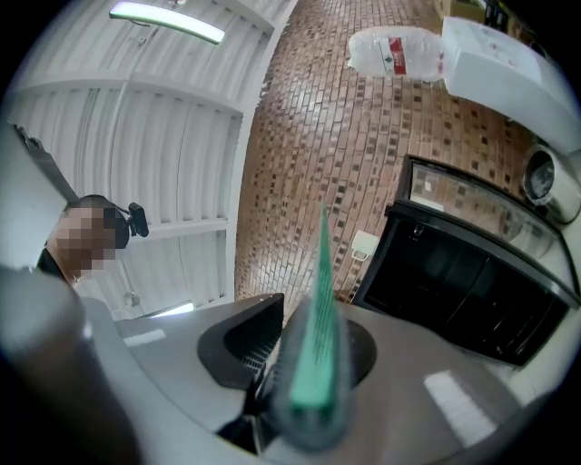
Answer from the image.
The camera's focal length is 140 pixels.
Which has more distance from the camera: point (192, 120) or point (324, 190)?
point (192, 120)
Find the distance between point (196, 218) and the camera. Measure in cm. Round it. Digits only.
158
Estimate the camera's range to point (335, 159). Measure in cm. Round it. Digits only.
80
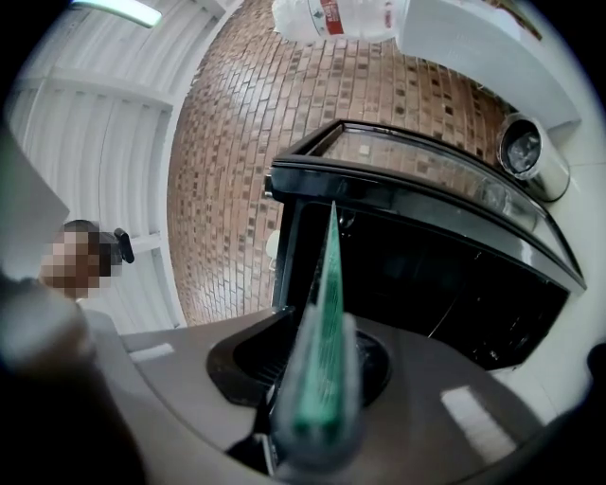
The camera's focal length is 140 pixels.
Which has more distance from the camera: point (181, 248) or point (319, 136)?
point (181, 248)
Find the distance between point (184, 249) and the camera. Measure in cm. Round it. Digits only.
100
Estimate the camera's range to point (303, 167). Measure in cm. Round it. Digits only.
15
